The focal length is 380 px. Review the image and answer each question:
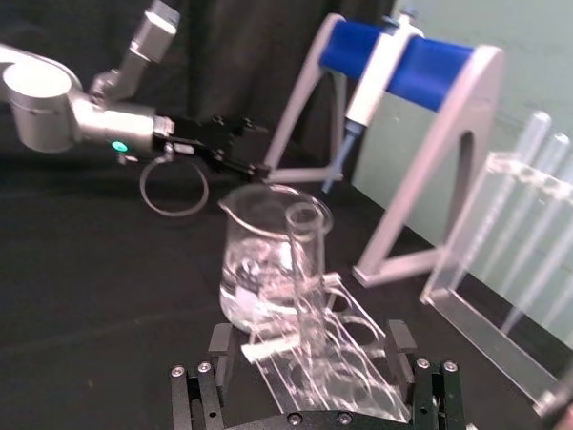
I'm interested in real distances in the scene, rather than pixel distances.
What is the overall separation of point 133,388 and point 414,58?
17.17 inches

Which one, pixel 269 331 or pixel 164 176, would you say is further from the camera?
pixel 164 176

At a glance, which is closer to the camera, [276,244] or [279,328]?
[276,244]

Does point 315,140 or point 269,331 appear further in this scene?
point 315,140

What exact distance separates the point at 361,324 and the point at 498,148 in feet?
1.83

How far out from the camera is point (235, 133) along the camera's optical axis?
511 mm

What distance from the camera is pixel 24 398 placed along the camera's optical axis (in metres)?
0.27

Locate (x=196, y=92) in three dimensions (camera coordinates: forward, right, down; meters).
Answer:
(0.881, -0.211, -0.288)

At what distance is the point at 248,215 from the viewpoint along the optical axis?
1.199 ft

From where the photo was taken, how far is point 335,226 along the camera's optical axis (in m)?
0.57

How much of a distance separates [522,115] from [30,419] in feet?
2.75

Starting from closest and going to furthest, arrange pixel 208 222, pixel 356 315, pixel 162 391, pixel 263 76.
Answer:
pixel 162 391 < pixel 356 315 < pixel 208 222 < pixel 263 76

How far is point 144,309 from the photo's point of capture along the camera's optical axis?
0.36 meters

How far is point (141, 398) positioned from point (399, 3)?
3.267 ft

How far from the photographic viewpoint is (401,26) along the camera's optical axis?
421mm

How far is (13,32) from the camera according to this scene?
676 mm

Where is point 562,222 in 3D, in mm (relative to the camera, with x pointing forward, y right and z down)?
(669, 492, 14)

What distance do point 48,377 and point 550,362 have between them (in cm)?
48.9

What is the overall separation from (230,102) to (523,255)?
2.442 feet

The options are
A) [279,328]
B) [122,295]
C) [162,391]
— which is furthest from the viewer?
[122,295]

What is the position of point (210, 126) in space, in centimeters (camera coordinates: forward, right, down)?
(48.4, -9.8, -11.4)

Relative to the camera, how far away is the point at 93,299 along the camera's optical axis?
1.174 ft

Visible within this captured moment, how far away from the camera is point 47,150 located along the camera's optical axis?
42.9 cm
